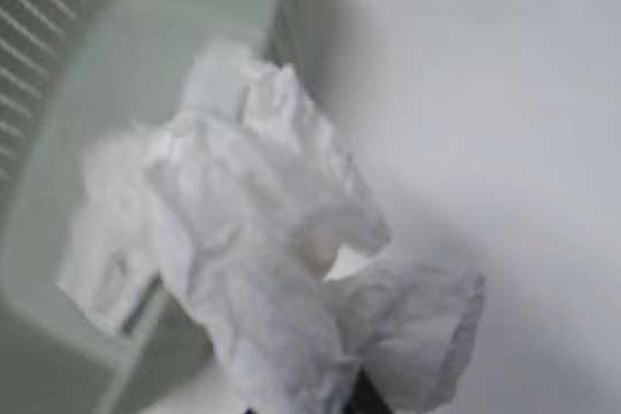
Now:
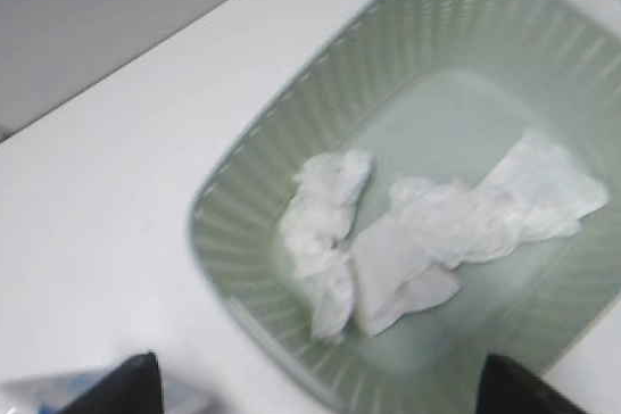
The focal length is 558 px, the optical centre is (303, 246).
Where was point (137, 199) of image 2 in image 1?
out of view
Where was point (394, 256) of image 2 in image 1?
[105, 236]
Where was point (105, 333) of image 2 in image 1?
out of view
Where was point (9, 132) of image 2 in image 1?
out of view
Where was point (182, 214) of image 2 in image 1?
out of view
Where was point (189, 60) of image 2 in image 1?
out of view
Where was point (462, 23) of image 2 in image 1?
out of view
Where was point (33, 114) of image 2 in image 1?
out of view
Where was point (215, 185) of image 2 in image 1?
out of view
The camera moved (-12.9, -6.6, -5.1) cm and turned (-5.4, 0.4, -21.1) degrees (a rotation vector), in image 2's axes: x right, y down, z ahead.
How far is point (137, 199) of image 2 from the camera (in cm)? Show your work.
Match in image 1: out of view, so can't triangulate
Estimated depth ≈ 33.4 cm
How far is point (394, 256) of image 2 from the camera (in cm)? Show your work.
Match in image 1: (105, 236)
Lens distortion: small
Without the rotation = (105, 236) rotated by (5.4, -0.4, 21.1) degrees = (125, 112)
Disparity in x = 125 - 394 = -269 px
Pixels from centre = 125 - 303 = -178 px
Depth = (focal length · move right - pixels from centre · move ahead) / disparity = (558 · (-12.9) - (-178) · (-5.1)) / (-269) = (-7198.2 - 907.8) / (-269) = -8106 / (-269) = 30.1 cm
